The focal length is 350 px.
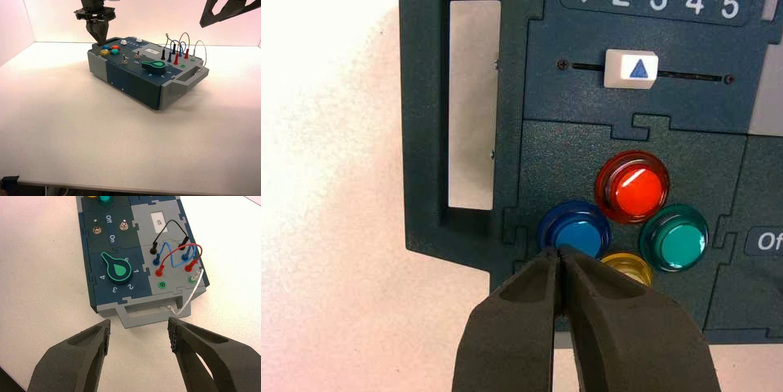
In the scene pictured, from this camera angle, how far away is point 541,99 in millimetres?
141

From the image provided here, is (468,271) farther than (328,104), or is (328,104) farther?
(468,271)

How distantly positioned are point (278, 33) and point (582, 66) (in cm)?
18.0

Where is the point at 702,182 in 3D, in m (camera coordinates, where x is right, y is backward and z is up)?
(0.081, -0.156, 0.006)

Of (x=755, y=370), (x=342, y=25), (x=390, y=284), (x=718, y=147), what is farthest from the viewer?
(x=755, y=370)

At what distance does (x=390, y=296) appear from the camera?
254 millimetres

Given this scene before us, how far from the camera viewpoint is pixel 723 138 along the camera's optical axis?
15.1 cm

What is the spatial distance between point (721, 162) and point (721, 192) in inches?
0.54

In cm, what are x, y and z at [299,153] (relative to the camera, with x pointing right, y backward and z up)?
(-13.8, -22.3, 2.7)

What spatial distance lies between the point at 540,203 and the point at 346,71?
0.487 feet

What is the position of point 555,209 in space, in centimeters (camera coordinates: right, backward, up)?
(1.4, -15.1, -0.6)

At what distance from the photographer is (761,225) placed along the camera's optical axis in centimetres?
16.4

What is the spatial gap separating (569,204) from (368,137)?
0.468 feet

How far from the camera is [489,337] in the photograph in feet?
0.24

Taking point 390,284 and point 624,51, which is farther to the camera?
point 390,284

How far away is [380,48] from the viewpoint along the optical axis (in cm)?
21.1

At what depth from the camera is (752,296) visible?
174mm

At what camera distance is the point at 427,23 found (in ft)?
0.44

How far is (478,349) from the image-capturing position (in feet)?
0.23

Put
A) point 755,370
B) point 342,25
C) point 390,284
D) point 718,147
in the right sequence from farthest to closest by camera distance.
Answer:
1. point 755,370
2. point 390,284
3. point 342,25
4. point 718,147

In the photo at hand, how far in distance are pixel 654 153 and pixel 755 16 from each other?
0.07 meters

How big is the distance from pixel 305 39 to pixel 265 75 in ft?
0.11

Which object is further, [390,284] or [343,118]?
[390,284]
